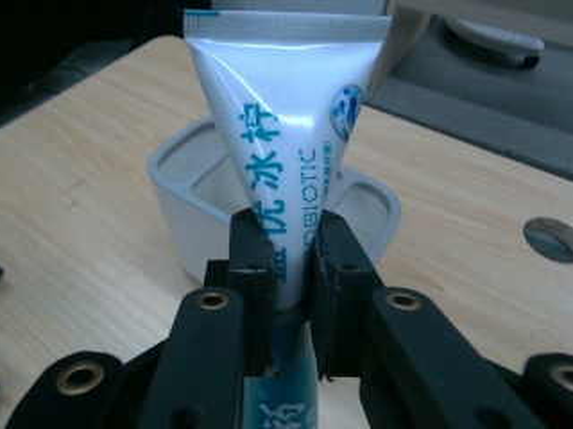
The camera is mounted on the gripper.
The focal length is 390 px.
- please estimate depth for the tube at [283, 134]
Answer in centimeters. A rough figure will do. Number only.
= 8
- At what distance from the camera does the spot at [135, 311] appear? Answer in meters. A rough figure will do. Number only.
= 0.29
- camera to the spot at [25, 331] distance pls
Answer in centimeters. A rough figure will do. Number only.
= 28
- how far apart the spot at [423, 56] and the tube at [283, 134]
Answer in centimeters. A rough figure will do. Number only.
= 192
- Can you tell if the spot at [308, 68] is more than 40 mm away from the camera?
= Yes
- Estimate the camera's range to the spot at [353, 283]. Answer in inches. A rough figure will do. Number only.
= 3
